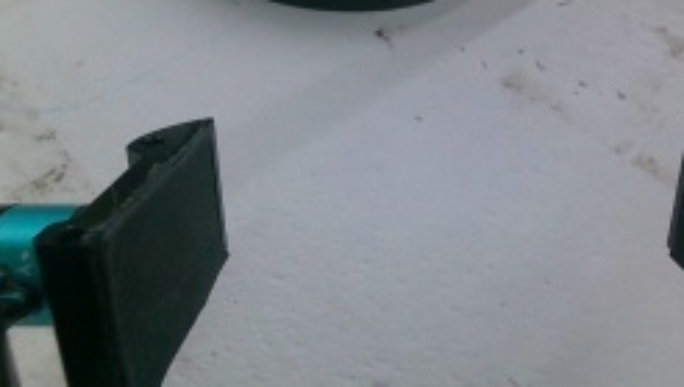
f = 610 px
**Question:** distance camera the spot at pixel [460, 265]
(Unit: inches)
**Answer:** roughly 6.5 in

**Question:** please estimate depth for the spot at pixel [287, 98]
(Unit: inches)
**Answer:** roughly 7.9 in

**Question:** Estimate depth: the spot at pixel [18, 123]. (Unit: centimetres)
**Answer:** roughly 19.2 cm

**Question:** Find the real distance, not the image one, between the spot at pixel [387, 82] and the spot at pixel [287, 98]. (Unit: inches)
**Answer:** roughly 1.4 in

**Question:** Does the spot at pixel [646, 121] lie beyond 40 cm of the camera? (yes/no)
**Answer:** no

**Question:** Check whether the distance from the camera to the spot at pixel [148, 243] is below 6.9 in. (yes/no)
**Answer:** yes

